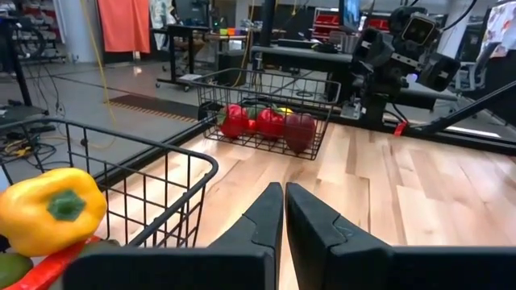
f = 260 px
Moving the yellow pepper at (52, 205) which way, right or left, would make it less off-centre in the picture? Right.
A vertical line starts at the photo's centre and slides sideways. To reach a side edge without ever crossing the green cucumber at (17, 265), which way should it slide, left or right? Right.
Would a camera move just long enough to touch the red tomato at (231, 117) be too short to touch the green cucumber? No.
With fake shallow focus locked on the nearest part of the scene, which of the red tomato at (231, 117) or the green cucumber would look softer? The red tomato.
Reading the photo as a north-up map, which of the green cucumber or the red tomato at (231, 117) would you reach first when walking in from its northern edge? The red tomato.
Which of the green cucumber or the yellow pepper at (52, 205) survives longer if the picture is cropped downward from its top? The green cucumber.
